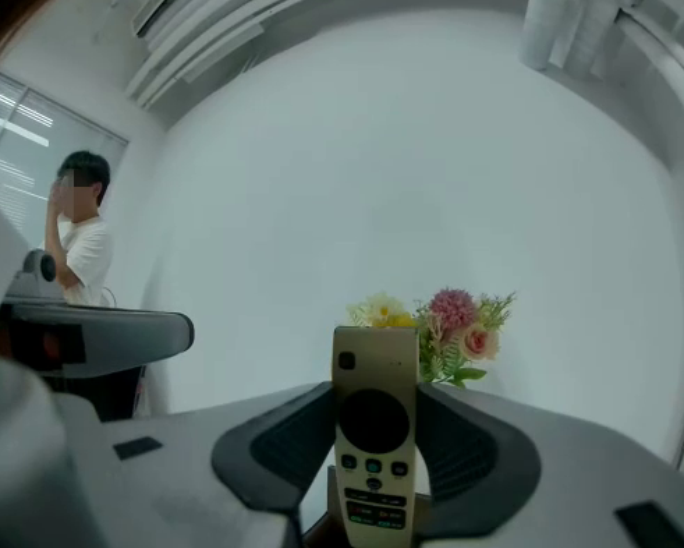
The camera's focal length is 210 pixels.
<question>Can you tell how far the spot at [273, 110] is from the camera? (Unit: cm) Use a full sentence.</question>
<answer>The spot at [273, 110] sits 78.5 centimetres from the camera.</answer>
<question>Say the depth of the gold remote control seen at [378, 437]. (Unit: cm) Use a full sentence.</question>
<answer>Measured from the camera, the gold remote control seen at [378, 437] is 9.4 centimetres away.</answer>
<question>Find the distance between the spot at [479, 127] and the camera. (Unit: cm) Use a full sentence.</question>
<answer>Relative to the camera, the spot at [479, 127] sits at a depth of 44.1 centimetres.</answer>
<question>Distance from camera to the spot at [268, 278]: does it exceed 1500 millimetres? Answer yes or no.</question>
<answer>no</answer>
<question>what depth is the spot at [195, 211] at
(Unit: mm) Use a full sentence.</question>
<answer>Seen from the camera, the spot at [195, 211] lies at a depth of 860 millimetres.</answer>
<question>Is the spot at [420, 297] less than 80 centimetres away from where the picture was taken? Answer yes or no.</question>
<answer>yes</answer>
